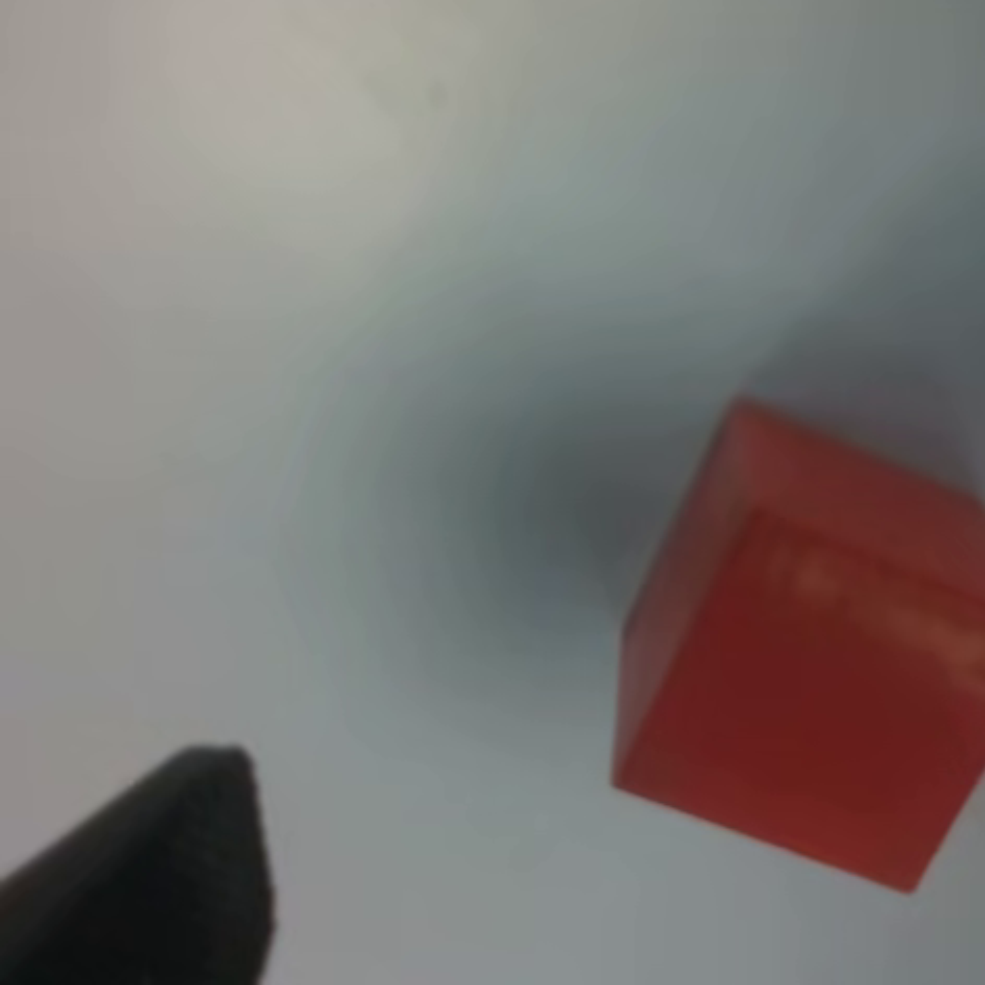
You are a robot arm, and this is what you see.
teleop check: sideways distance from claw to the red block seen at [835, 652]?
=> Maybe 0.6 inches to the right.
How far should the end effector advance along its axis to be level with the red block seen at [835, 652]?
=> Estimated 0.9 inches.
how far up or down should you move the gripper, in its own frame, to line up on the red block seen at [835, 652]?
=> 0.2 inches up in the tool frame.
